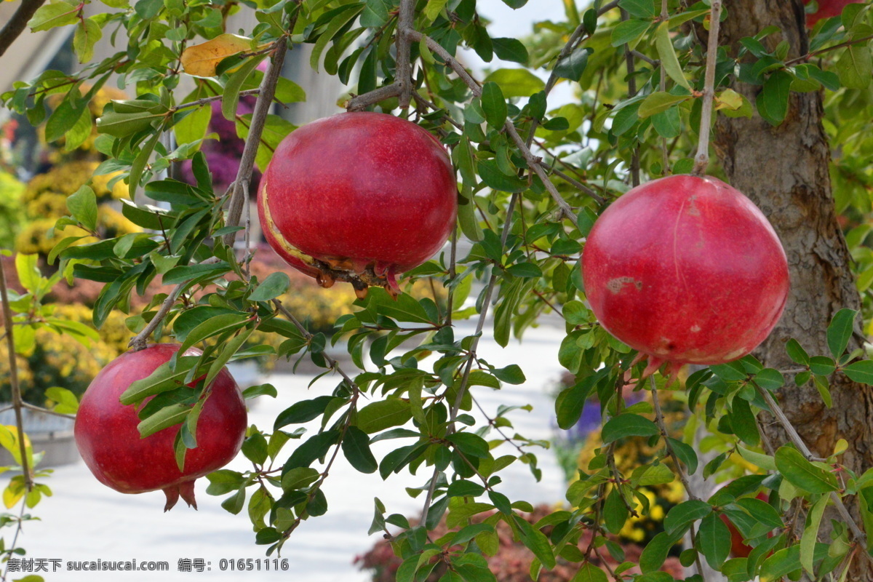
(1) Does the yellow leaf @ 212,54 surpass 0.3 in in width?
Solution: Yes
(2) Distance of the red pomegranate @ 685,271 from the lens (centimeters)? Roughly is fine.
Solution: ~48 cm
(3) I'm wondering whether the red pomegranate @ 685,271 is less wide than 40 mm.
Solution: No
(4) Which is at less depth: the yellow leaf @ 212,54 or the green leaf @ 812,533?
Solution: The green leaf
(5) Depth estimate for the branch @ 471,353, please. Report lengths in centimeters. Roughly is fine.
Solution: ~65 cm
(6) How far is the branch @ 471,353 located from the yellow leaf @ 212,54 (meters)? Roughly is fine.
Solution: ~0.21 m
